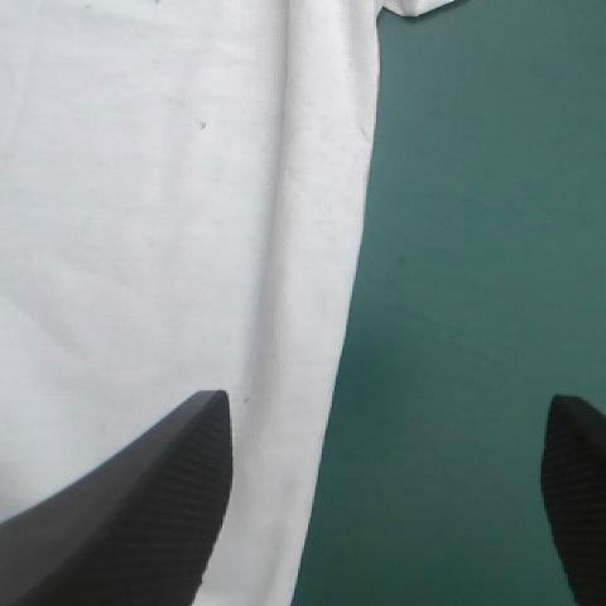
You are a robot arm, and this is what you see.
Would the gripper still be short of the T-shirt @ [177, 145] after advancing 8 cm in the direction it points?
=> yes
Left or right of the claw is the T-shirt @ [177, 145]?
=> left
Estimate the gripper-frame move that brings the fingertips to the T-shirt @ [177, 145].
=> left: 8.5 cm / up: 3.2 cm / forward: 15.3 cm
